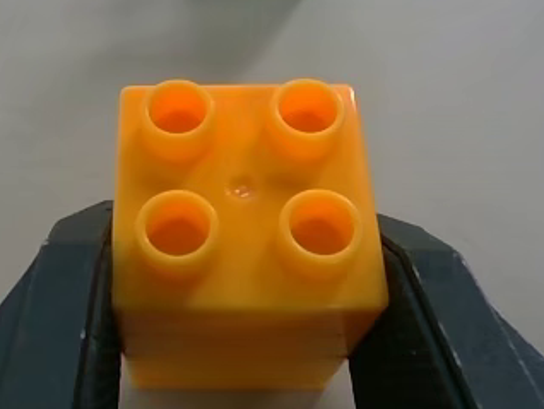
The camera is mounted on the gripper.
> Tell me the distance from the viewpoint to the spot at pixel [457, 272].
3.1 in
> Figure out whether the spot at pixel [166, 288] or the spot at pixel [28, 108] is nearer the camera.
the spot at pixel [166, 288]
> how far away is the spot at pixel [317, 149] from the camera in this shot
3.3 in
